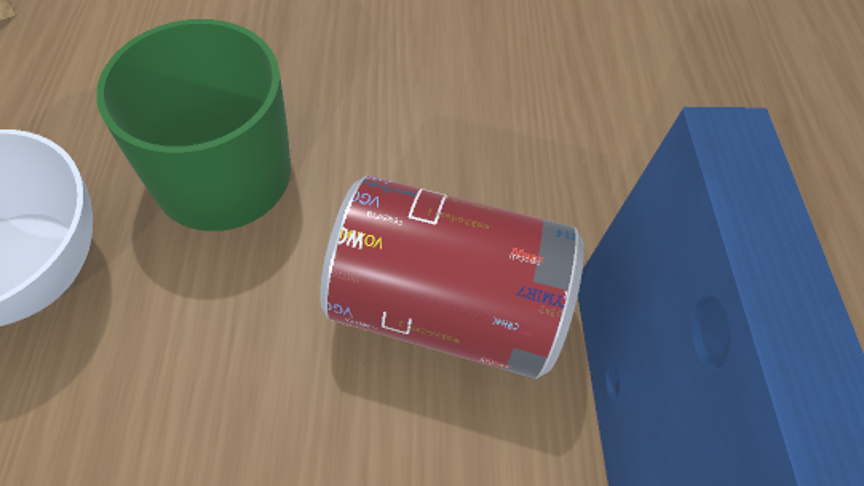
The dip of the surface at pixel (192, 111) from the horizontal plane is 86°.
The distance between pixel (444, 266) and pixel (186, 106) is 204 mm.
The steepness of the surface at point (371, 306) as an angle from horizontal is 66°.
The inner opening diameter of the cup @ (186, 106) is 83 mm.
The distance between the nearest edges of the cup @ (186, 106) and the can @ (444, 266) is 52 mm.
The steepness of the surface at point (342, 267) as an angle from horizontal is 42°.
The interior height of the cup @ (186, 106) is 73 mm.
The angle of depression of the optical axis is 60°.
